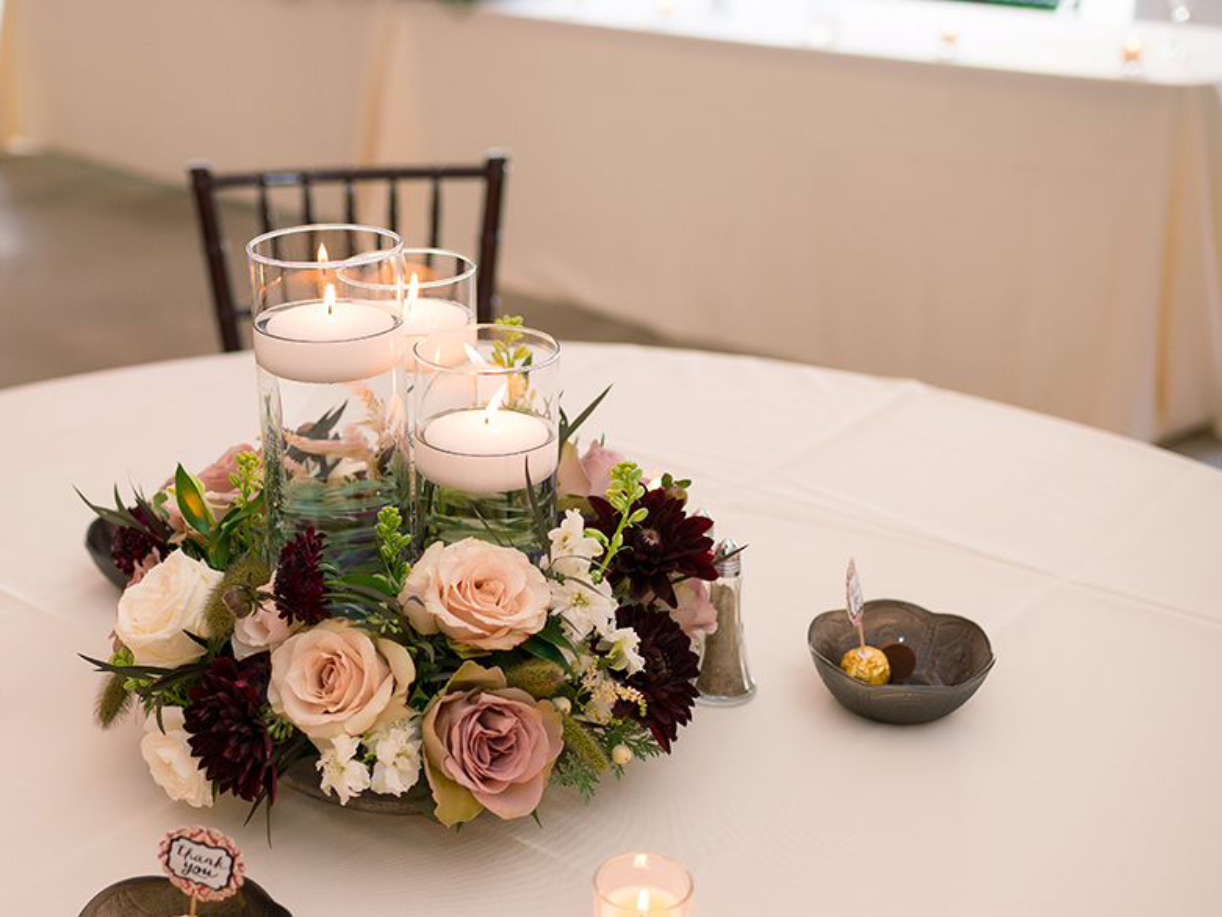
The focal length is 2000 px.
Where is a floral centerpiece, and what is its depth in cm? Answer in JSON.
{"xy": [407, 647], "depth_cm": 112.8}
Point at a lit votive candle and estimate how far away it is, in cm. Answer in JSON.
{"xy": [329, 340], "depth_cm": 114.8}
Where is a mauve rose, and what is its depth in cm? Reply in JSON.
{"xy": [488, 747], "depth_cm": 109.7}
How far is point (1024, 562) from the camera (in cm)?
144.2
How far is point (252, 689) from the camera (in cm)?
111.0
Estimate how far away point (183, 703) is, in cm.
115.7
